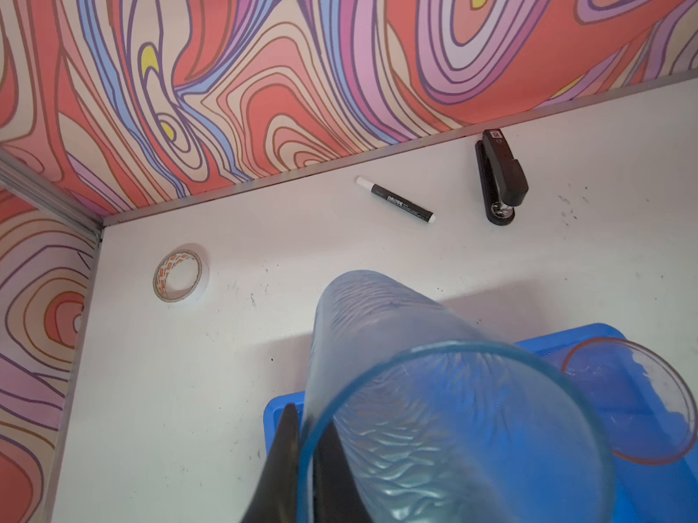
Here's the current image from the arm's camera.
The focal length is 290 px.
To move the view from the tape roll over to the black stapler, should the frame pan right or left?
right
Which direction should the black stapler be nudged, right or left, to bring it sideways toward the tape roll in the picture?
left
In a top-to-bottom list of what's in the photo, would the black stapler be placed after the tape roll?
no
